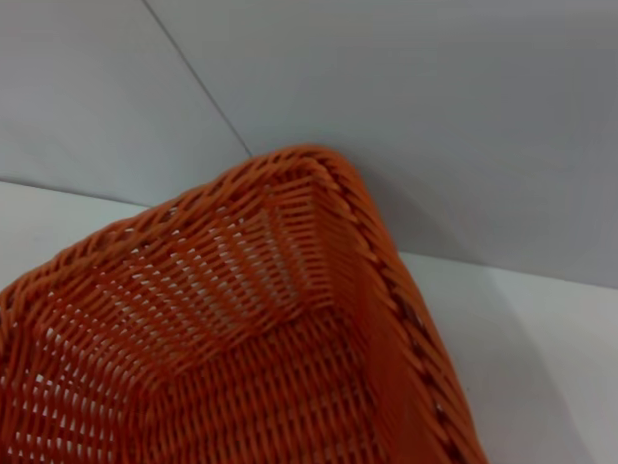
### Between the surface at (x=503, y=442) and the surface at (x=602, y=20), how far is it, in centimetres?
18.4

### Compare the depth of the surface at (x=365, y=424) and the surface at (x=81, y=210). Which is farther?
surface at (x=81, y=210)

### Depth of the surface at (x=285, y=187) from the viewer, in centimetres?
28.9

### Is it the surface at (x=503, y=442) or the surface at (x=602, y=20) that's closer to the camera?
surface at (x=602, y=20)

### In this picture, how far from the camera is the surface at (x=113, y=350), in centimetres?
33.8

